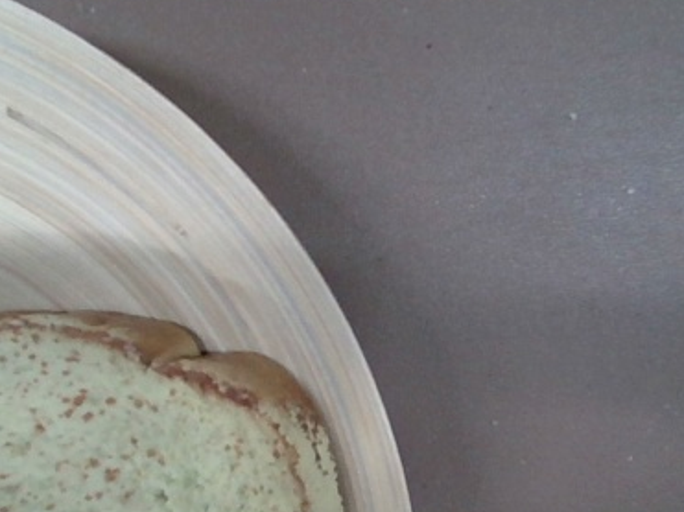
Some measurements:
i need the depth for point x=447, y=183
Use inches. About 7.6 inches.
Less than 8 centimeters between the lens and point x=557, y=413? No.
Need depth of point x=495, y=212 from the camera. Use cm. About 19.4 centimeters.
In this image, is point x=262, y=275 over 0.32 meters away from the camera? No.
